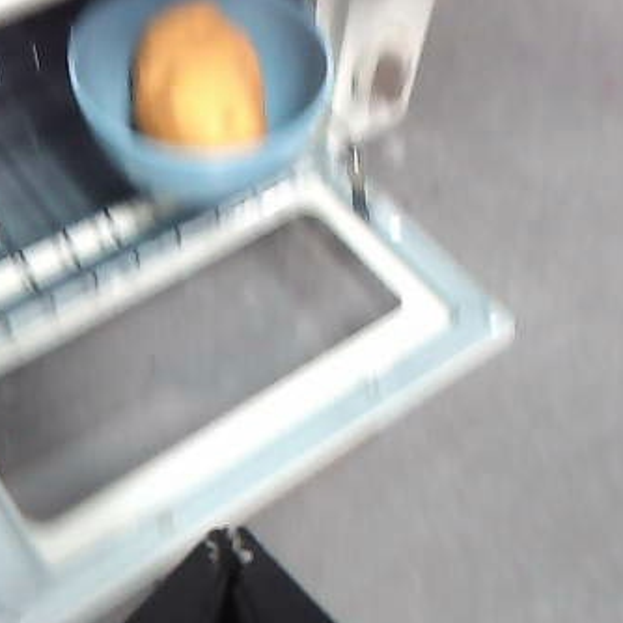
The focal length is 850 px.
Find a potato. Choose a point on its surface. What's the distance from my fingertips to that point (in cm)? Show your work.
Where the fingertips would meet: pixel (235, 588), depth ≈ 12.3 cm
Potato: pixel (198, 73), depth ≈ 40.0 cm
Ahead = object depth - fingertip depth = 40.0 - 12.3 = 27.7 cm
Right of the fingertips ≈ -1.5 cm
Down from the fingertips ≈ -17.6 cm
Distance = sqrt(ahead^2 + right^2 + down^2) = sqrt(27.7^2 + (-1.5)^2 + (-17.6)^2) = 32.9 cm
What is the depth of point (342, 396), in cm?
45.3
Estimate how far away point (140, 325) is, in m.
0.48
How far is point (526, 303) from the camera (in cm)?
49.0
